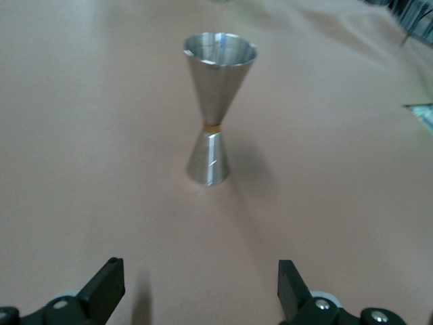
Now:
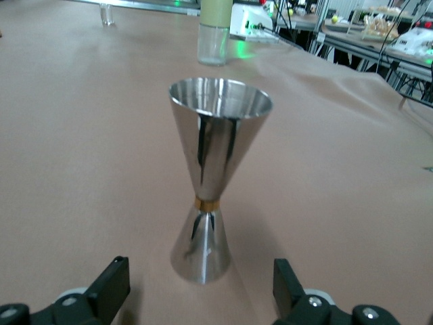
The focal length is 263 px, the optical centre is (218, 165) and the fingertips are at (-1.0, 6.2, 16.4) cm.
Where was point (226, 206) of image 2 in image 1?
[226, 129]
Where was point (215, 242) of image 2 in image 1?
[218, 156]
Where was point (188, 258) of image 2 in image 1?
[198, 168]
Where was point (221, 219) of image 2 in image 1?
[223, 139]
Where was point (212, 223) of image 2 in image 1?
[216, 141]
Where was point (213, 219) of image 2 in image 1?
[217, 139]
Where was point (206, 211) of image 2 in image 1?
[211, 133]
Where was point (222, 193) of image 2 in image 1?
[222, 119]
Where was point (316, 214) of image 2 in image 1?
[301, 141]
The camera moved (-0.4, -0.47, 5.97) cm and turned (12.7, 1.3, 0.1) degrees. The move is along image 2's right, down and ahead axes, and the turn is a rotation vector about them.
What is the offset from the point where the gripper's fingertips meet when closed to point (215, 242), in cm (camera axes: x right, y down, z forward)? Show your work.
Same point in image 1: (218, 156)
Lens distortion: small
With the camera's turn undone = (218, 156) rotated by (-12.7, -1.3, -0.1) degrees = (212, 215)
Disparity in y = 215 - 242 = -27 px
Pixels from centre = 215 - 165 = 50 px
Depth = (focal length × move down - pixels from centre × move ahead) / disparity = (263 × (-0.47) - 50 × 5.97) / (-27) = (-123.61 - 298.5) / (-27) = -422.11 / (-27) = 15.6 cm
Right of the camera = (x - centre x) × depth / focal length = (215 - 218) × 15.6 / 263 = -0.2 cm
Down from the camera = (y - centre y) × depth / focal length = (242 - 165) × 15.6 / 263 = 4.6 cm
From the fingertips = (right, down, depth) - fingertips = (-0.2, 4.6, 15.6) - (-1.0, 6.2, 16.4) = (0.8, -1.6, -0.8) cm
Is that point where the fingertips would close? maybe
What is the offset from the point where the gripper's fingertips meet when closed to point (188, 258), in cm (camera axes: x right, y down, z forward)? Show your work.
Same point in image 1: (198, 168)
Lens distortion: small
With the camera's turn undone = (198, 168) rotated by (-12.7, -1.3, -0.1) degrees = (191, 228)
Disparity in y = 228 - 258 = -30 px
Pixels from centre = 228 - 165 = 63 px
Depth = (focal length × move down - pixels from centre × move ahead) / disparity = (263 × (-0.47) - 63 × 5.97) / (-30) = (-123.61 - 376.11) / (-30) = -499.72 / (-30) = 16.7 cm
Right of the camera = (x - centre x) × depth / focal length = (188 - 218) × 16.7 / 263 = -1.9 cm
Down from the camera = (y - centre y) × depth / focal length = (258 - 165) × 16.7 / 263 = 5.9 cm
From the fingertips = (right, down, depth) - fingertips = (-1.9, 5.9, 16.7) - (-1.0, 6.2, 16.4) = (-0.9, -0.3, 0.3) cm
Is that point where the fingertips would close? yes
